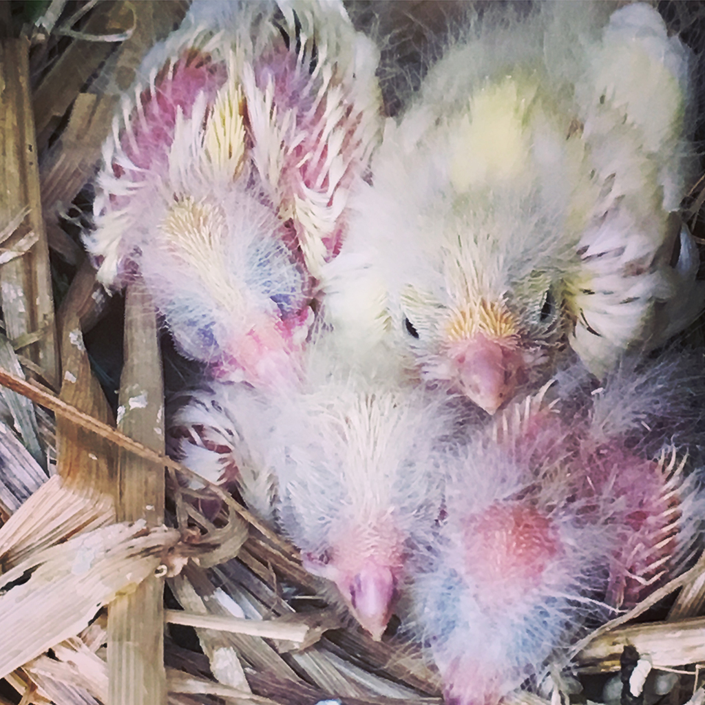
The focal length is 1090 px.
the small chick at <331, 467> depth value: 15.4 cm
